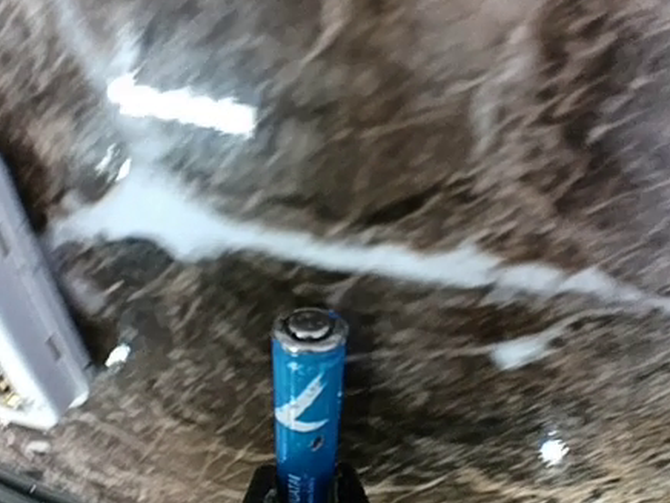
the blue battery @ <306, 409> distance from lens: 7.5 cm
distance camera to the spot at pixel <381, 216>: 6.7 cm
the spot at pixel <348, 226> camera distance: 6.8 cm
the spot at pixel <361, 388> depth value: 8.6 cm
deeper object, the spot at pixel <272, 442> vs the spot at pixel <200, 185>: the spot at pixel <272, 442>
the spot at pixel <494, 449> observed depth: 9.2 cm
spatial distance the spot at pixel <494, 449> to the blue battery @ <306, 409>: 4.1 cm
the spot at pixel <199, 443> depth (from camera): 10.3 cm
